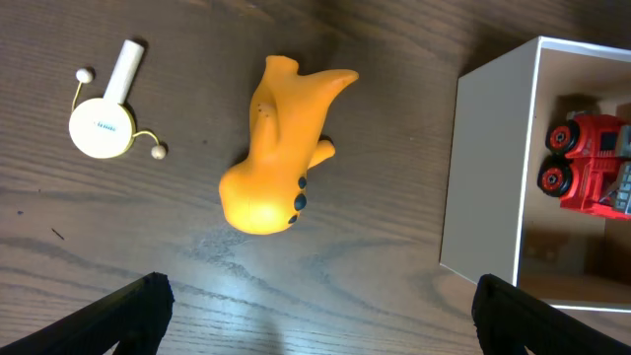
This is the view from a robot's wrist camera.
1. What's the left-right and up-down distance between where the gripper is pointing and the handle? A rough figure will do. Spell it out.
left by fifteen centimetres; up by five centimetres
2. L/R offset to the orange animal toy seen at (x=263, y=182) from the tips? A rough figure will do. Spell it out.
left by four centimetres
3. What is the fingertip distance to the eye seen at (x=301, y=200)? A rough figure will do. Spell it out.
fifteen centimetres
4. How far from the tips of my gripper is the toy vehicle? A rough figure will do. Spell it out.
thirty-two centimetres
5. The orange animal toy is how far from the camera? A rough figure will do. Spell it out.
twenty-three centimetres
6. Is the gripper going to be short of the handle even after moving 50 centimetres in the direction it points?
no
